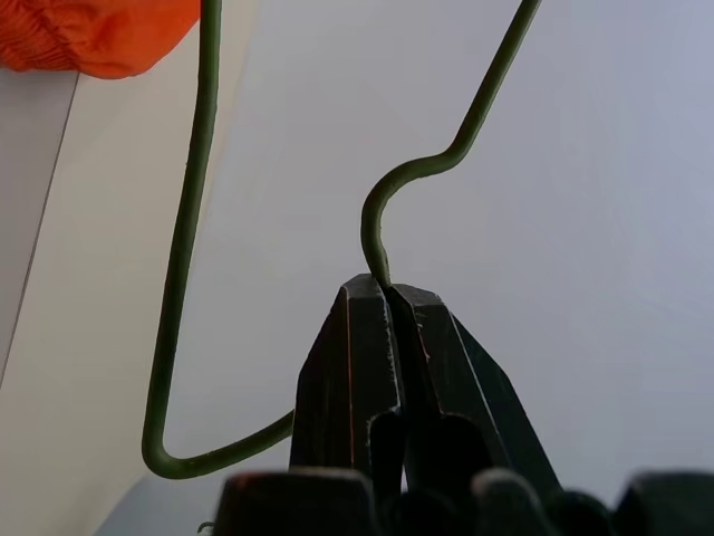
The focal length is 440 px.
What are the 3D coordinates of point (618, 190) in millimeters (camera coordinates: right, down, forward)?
(359, -103, 585)

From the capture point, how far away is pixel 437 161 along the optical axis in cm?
10.2

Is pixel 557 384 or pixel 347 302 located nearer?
pixel 347 302

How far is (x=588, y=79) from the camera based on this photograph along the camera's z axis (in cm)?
56.9

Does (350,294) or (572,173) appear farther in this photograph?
(572,173)

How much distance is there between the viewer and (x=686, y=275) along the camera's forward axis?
1.982ft

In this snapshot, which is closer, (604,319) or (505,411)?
(505,411)

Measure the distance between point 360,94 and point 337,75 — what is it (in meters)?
0.039

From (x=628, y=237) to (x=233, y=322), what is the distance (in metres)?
0.561

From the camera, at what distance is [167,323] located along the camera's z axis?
9.6cm

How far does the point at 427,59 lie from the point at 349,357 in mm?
599

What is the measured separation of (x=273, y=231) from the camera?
610mm

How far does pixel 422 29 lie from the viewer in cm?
57.4

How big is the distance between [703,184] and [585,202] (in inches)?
6.49

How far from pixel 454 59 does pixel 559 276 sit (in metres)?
0.324

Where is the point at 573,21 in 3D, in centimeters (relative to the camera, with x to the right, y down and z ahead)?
(28.7, -31.6, 56.0)

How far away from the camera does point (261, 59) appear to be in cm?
57.3

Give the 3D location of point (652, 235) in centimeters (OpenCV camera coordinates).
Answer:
(41.1, -4.4, 59.5)

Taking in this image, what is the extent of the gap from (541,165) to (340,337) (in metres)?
0.586

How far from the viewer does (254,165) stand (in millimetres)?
594

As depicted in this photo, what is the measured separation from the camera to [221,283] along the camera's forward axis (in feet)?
2.045
